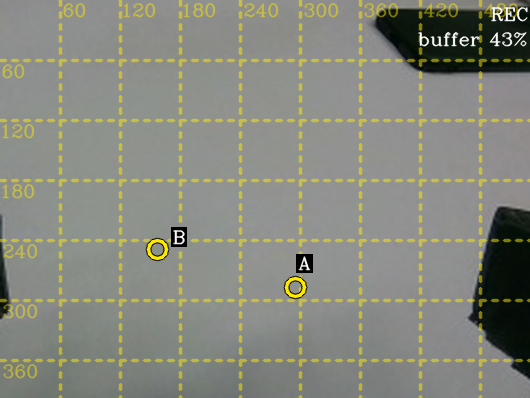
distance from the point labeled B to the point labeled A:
5.5 cm
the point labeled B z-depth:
18.4 cm
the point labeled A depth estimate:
18.5 cm
